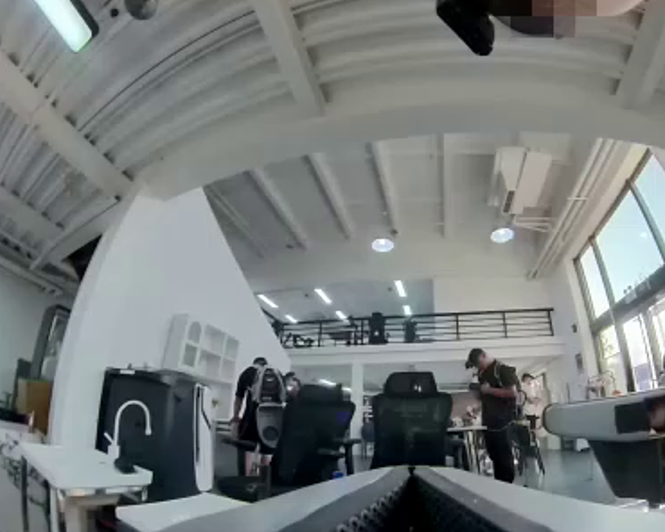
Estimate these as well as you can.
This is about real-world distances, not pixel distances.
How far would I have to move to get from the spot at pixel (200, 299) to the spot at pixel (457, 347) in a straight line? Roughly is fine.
around 5.43 m
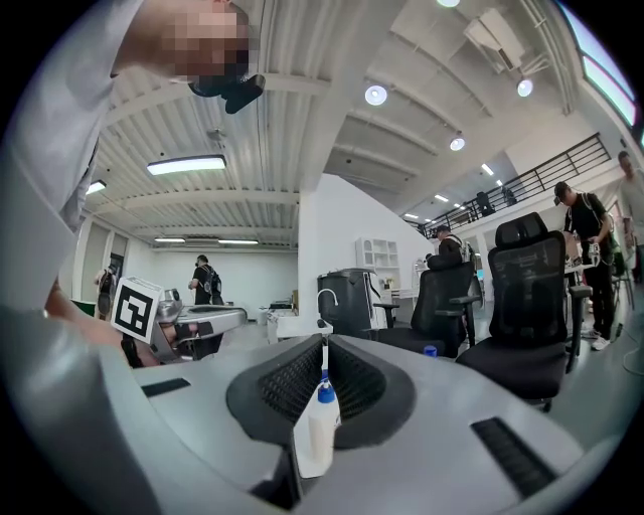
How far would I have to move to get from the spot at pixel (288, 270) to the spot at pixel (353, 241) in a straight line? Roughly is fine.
around 2.76 m
